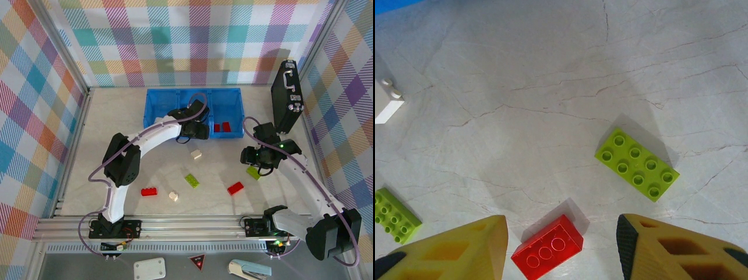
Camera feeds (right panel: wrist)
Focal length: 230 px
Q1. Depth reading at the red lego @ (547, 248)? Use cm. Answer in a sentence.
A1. The red lego @ (547, 248) sits 21.2 cm from the camera.

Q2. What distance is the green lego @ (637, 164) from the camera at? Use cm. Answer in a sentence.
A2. The estimated depth of the green lego @ (637, 164) from the camera is 18.9 cm.

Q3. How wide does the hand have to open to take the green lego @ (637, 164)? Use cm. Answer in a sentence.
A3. The green lego @ (637, 164) is approximately 3.1 cm in width.

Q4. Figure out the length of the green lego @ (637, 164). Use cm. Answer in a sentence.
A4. The length of the green lego @ (637, 164) is about 6.5 cm.

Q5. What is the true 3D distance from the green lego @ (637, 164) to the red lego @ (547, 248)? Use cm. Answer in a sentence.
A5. A string stretched from the green lego @ (637, 164) to the red lego @ (547, 248) would measure 11.3 cm.

